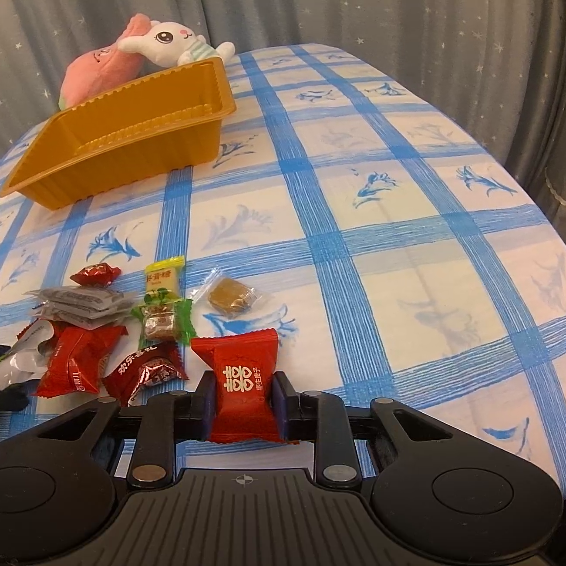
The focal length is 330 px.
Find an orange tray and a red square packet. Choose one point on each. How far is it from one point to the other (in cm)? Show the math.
Orange tray: pixel (168, 128), depth ≈ 25.0 cm
Red square packet: pixel (243, 362), depth ≈ 13.6 cm
Offset in the image plane ≈ 18.8 cm
Depth offset = 25.0 − 13.6 = 11.4 cm
Straight-line distance = √(offset in the image plane² + depth offset²) = √(18.8² + 11.4²) = 22.0 cm
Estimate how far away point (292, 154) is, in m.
0.296
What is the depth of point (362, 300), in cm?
19.3
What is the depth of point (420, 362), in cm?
16.2
